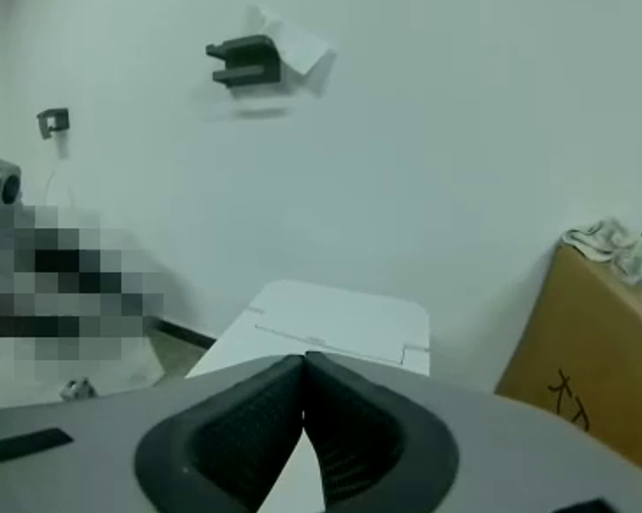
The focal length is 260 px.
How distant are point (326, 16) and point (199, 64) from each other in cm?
38.9

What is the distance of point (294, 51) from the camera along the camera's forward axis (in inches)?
20.24

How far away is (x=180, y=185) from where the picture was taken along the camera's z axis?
78.8cm

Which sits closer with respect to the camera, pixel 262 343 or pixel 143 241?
pixel 262 343

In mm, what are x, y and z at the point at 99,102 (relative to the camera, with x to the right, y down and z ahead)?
(-887, -592, 755)

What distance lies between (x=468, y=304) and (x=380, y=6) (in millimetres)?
780

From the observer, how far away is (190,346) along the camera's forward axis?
1072 mm

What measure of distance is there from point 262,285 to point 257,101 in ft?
1.818

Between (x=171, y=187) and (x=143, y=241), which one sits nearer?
(x=171, y=187)

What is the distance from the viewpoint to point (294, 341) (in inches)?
20.80

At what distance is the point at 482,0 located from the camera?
14.86 inches

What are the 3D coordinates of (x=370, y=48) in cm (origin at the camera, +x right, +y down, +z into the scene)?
(11.8, -46.8, 49.3)

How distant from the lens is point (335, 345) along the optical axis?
0.514m

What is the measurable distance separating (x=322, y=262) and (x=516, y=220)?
512mm

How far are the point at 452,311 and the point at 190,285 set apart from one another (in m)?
0.895

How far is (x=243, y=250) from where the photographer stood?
2.671 feet

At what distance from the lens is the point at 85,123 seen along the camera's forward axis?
0.816 meters

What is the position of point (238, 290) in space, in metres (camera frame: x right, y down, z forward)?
(-0.282, 0.121, 0.891)

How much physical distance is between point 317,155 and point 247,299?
0.539 m

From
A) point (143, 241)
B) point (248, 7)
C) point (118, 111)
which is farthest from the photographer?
point (143, 241)

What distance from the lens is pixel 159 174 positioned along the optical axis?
2.615 ft

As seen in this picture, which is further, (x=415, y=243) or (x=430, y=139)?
(x=415, y=243)

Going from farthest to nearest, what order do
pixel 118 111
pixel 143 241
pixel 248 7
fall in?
pixel 143 241, pixel 118 111, pixel 248 7
